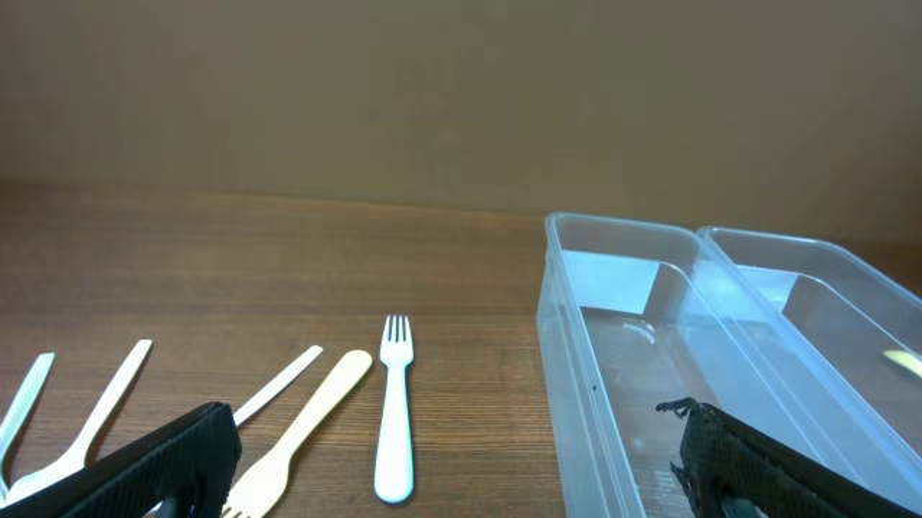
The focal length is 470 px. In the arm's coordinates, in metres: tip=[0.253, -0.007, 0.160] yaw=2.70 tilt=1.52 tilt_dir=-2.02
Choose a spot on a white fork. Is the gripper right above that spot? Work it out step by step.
White fork: pixel (395, 428)
Spot straight below the gripper: below the image
Error right in the image ≈ -0.023 m
Error up in the image ≈ 0.143 m
Image right, in the arm's axes = (cos(yaw), sin(yaw)) = (cos(2.70), sin(2.70)) = (-0.904, 0.427)
Image up, in the arm's axes = (-sin(yaw), cos(yaw)) = (-0.427, -0.904)
Move = error right × image right + error up × image up = -0.023 × (-0.904, 0.427) + 0.143 × (-0.427, -0.904) = (-0.040, -0.139) m
Goal = tip + move = (0.253, -0.007) + (-0.040, -0.139) = (0.213, -0.146) m
Length of the move = √((-0.040)² + (-0.139)²) = 0.145 m
Lined up (within 0.02 m)? 0.145 ≥ 0.02, so no
